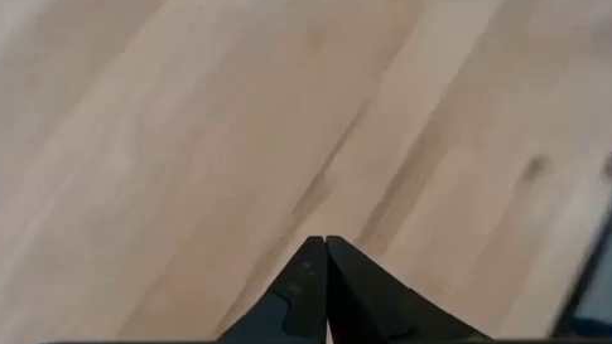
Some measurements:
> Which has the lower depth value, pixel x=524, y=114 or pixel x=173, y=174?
Pixel x=173, y=174.
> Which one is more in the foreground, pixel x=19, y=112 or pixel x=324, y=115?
Pixel x=19, y=112.
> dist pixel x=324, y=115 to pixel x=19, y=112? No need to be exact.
7 in.
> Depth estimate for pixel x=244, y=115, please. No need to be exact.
10 in.
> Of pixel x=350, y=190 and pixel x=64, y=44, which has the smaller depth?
Pixel x=64, y=44.
